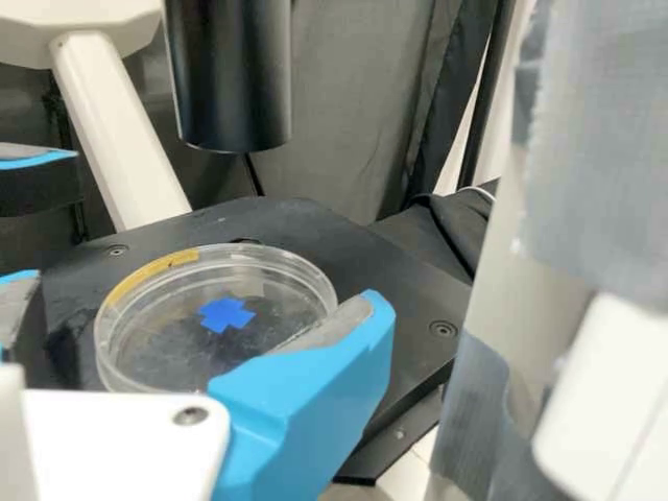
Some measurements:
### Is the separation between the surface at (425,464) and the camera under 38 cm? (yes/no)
yes

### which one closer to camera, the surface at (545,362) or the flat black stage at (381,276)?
the surface at (545,362)

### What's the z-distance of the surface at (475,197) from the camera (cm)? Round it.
roughly 81 cm

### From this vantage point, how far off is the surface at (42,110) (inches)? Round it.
roughly 28 in

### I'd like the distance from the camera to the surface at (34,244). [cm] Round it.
roughly 85 cm

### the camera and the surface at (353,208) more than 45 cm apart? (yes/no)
yes

